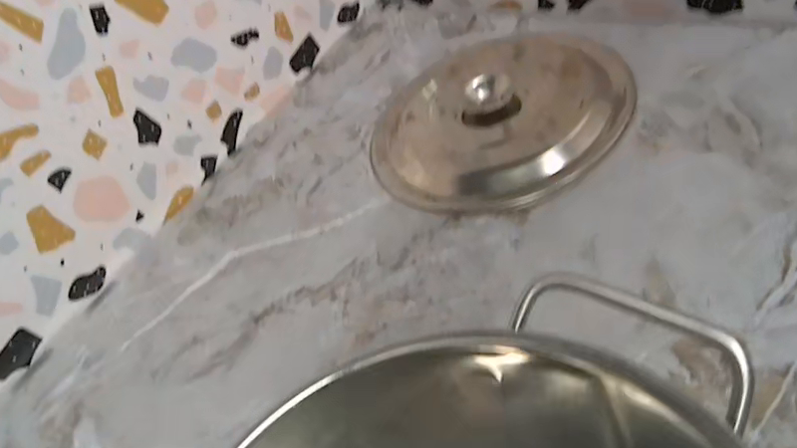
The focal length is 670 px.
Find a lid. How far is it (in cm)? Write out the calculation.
Pixel: (501, 140)
Edge pixels: (371, 159), (635, 90)
Span in pixels = sqrt((635 - 371)^2 + (159 - 90)^2) = 273 px
Actual span ≈ 25.9 cm
Depth = focal length * actual span / span in pixels = 670 * 25.9 / 273 = 63.6 cm
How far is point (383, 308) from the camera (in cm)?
56.3
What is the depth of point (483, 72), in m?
0.706
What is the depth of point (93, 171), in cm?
71.2
